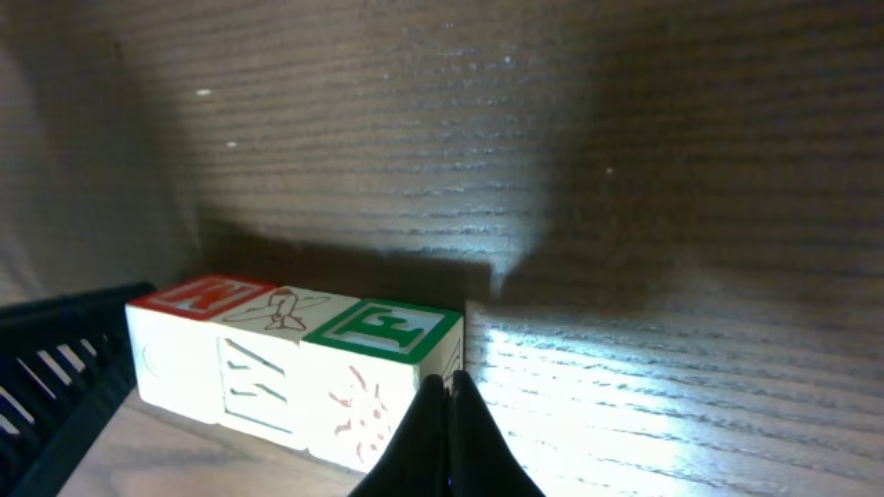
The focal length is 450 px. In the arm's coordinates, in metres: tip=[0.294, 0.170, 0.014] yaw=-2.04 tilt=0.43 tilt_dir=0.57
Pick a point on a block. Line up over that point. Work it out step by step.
Block: at (391, 343)
Where the gripper would land: (473, 360)
Offset right in the image ≈ -0.013 m
Offset up in the image ≈ 0.012 m
Image right, in the arm's axes = (cos(yaw), sin(yaw)) = (cos(-2.04), sin(-2.04)) = (-0.452, -0.892)
Image up, in the arm's axes = (-sin(yaw), cos(yaw)) = (0.892, -0.452)
Move = offset right × image right + offset up × image up = -0.013 × (-0.452, -0.892) + 0.012 × (0.892, -0.452) = (0.017, 0.006) m
Target = tip + move = (0.294, 0.170) + (0.017, 0.006) = (0.311, 0.176) m
Distance to move = √(0.017² + 0.006²) = 0.018 m
Lined up before moving (within 0.02 m)? 0.018 < 0.02, so yes
